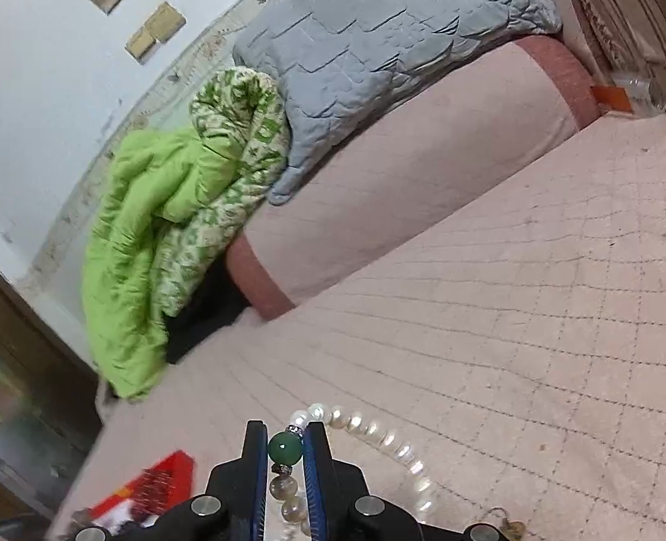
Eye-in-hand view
The range offset of the spot at [93, 327] beyond the spot at [275, 261] is 14.6 cm.
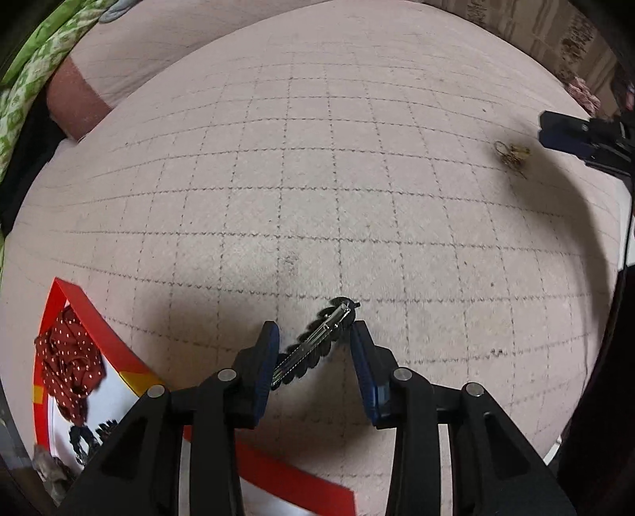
The range offset of the spot at [174, 136] beyond the spot at [314, 331] is 5.6 cm.
